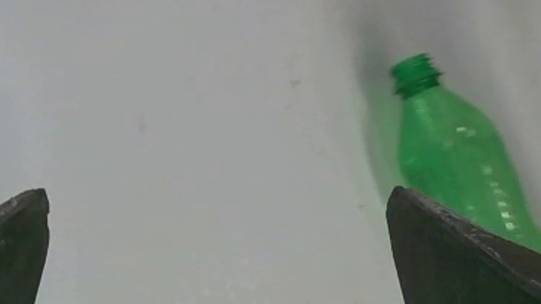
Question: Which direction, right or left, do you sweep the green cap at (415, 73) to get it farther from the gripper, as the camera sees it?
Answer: right

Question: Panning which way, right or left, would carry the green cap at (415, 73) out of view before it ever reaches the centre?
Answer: left

